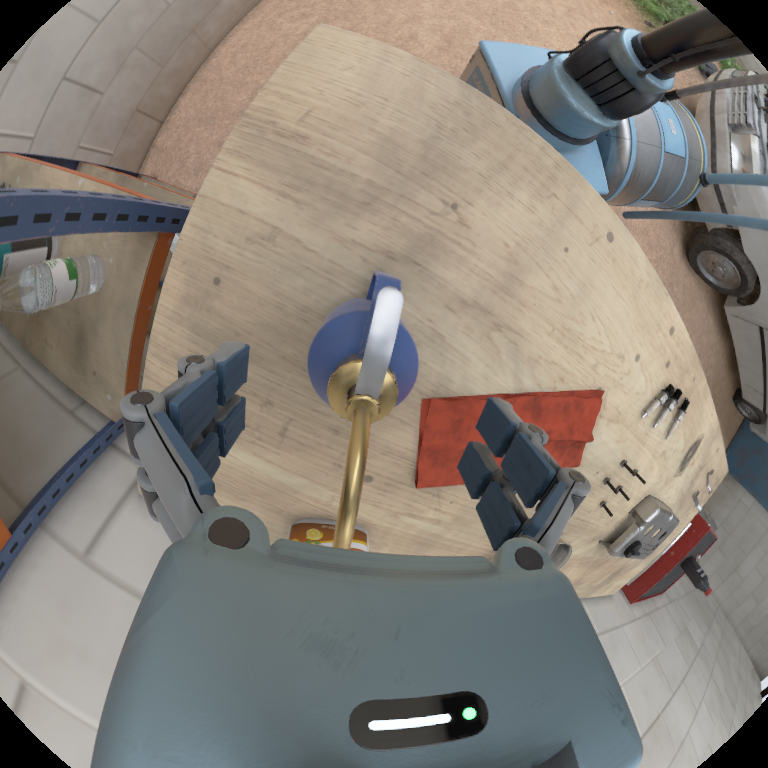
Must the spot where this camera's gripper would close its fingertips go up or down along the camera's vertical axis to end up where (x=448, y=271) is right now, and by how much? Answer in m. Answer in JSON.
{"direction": "up", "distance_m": 0.113}

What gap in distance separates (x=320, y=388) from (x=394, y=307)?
0.09 meters

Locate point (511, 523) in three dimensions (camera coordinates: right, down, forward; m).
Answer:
(0.052, 0.057, 0.105)

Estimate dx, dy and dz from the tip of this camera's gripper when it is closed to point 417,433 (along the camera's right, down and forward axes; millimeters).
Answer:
(45, 37, 162)

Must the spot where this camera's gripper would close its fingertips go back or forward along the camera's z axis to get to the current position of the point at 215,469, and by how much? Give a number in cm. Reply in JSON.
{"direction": "back", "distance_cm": 3.9}

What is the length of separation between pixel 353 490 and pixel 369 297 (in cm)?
15.8

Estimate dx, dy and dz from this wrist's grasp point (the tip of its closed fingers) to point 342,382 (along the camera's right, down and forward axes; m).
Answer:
(-0.012, -0.016, 0.011)

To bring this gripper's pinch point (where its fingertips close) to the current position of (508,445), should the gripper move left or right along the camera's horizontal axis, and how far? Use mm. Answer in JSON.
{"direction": "right", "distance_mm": 68}

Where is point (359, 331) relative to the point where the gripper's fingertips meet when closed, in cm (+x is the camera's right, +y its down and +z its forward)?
(-0.5, -4.7, 3.1)

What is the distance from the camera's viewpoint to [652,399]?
12.68 inches

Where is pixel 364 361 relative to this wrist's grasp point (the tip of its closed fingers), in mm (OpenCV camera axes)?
(1, -25, -12)

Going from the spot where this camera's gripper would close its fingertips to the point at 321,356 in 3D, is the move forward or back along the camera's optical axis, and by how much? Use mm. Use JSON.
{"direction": "forward", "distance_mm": 36}

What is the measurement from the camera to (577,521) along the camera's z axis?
418 mm

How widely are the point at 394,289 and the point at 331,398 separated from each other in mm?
69

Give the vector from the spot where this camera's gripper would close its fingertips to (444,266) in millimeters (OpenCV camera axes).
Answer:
(63, -117, 94)

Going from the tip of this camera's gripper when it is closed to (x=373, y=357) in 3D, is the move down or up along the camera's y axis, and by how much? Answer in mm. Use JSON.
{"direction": "up", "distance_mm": 27}

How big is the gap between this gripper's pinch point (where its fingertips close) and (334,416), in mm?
154

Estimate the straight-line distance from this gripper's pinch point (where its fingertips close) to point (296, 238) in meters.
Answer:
0.17

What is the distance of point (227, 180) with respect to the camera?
0.20 m

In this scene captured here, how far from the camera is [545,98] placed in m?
0.30
